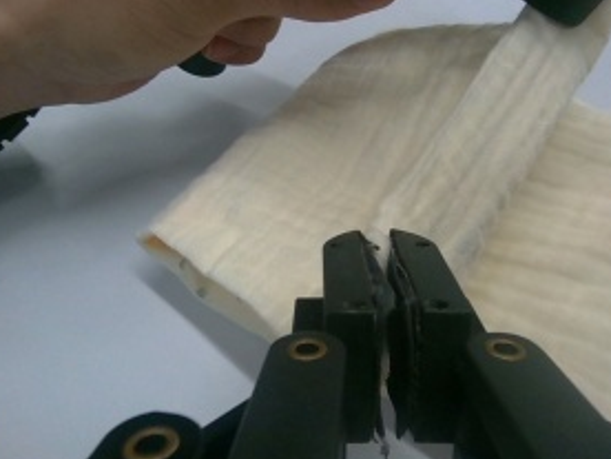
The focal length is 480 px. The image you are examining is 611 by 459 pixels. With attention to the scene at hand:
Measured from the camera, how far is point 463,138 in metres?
0.14

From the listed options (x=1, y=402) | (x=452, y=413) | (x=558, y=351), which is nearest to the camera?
(x=452, y=413)

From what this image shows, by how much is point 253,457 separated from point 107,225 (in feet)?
0.57

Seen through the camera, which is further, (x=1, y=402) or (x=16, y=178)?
(x=16, y=178)

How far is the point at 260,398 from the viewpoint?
6.1cm

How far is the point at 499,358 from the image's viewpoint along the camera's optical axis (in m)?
0.07

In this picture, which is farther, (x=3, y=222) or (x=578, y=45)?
(x=3, y=222)

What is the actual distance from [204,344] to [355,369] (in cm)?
9.5

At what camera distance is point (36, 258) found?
0.660ft

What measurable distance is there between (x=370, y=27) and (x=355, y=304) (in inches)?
8.73

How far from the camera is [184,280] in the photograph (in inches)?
6.68

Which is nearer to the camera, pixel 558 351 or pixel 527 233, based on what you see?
pixel 558 351

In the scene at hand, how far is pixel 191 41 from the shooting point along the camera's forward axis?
0.16m

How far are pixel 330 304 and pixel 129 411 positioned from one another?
0.10m

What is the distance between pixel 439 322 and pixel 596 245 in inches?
4.48

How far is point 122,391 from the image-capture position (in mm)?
158

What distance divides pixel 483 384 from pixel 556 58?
0.398 ft

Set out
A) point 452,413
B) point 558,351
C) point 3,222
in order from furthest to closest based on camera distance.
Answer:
point 3,222 > point 558,351 > point 452,413

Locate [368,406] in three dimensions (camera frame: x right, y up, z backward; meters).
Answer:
(0.011, -0.029, -0.078)

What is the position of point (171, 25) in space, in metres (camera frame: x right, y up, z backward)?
(-0.041, 0.063, -0.154)

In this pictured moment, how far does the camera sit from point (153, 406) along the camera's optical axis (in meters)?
0.15

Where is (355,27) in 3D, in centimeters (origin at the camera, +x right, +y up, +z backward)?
(2.8, 11.1, -26.6)

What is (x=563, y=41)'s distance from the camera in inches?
5.73
